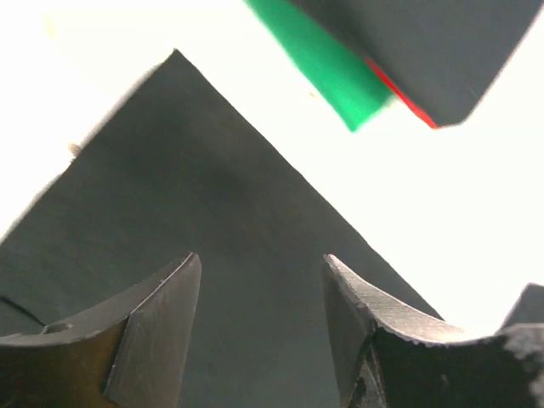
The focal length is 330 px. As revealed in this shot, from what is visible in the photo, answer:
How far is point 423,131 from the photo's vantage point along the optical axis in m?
0.249

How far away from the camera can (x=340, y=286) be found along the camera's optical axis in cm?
10.8

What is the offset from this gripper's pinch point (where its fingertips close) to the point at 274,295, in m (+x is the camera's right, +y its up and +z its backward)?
(0.006, -0.043, -0.103)

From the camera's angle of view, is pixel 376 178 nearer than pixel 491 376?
No

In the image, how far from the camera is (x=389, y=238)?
0.269 metres

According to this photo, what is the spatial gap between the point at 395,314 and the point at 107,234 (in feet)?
0.599

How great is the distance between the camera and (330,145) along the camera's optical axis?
0.231 m

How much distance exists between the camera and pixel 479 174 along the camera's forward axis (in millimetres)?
277

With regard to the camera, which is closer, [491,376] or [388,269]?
[491,376]

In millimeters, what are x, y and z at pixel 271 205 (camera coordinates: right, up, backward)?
(-4, 1, -231)

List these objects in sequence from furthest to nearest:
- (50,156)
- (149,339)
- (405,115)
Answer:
1. (405,115)
2. (50,156)
3. (149,339)

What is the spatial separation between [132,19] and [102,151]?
0.245ft

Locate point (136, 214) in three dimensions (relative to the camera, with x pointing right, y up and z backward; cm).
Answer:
(-8.8, -0.5, -20.6)

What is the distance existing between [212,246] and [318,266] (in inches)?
3.27

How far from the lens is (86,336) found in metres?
0.064

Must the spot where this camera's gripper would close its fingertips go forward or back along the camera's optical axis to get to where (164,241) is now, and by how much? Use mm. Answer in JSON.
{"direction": "forward", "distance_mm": 68}

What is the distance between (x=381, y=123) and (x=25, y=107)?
0.218 meters

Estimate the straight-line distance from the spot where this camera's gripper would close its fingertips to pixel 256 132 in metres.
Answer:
0.098

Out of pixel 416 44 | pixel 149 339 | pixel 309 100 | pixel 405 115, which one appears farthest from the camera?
pixel 405 115

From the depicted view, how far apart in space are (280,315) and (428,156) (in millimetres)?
169

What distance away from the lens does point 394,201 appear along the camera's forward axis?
0.260 meters

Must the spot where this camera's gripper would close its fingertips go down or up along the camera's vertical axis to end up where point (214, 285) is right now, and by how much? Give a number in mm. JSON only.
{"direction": "down", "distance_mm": 31}

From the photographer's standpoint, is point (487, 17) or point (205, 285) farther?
point (205, 285)

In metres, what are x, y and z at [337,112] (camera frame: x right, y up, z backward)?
(0.038, 0.059, -0.207)

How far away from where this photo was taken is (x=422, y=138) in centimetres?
25.1

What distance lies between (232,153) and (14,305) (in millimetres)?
163

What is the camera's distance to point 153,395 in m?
0.092
